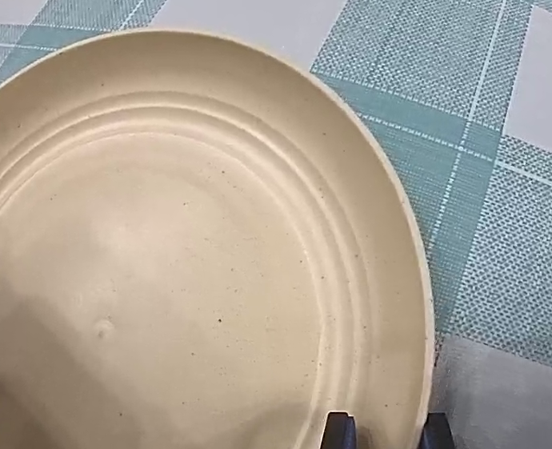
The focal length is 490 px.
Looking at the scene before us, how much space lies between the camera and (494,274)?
0.145 metres

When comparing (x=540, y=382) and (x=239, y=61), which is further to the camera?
(x=239, y=61)

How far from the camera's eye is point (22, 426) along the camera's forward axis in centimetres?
14.5

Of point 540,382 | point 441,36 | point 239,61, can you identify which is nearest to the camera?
point 540,382

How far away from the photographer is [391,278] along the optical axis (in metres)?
0.130

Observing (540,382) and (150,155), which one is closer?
(540,382)

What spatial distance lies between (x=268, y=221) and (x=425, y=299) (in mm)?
59

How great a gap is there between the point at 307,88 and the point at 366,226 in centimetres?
4.7

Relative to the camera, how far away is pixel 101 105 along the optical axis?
0.575ft

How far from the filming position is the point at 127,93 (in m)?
0.173

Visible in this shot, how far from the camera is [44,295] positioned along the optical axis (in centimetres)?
16.0

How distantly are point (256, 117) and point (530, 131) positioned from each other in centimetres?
9.8

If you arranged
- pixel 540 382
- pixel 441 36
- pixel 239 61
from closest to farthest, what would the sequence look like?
pixel 540 382, pixel 239 61, pixel 441 36

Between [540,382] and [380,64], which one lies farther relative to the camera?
[380,64]

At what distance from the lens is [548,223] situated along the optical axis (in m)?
0.148

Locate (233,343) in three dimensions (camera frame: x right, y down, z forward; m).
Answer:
(-0.013, 0.035, 0.146)

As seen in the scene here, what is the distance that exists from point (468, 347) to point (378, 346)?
32 mm

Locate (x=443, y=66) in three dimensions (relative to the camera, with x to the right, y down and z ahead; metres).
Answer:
(0.061, -0.062, 0.174)

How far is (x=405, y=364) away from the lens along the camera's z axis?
0.391ft

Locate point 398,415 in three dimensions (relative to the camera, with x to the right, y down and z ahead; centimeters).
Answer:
(3.0, 4.8, 11.3)

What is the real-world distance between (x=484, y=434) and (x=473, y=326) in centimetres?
3.4

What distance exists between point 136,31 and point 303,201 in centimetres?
8.7

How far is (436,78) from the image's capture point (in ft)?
0.564
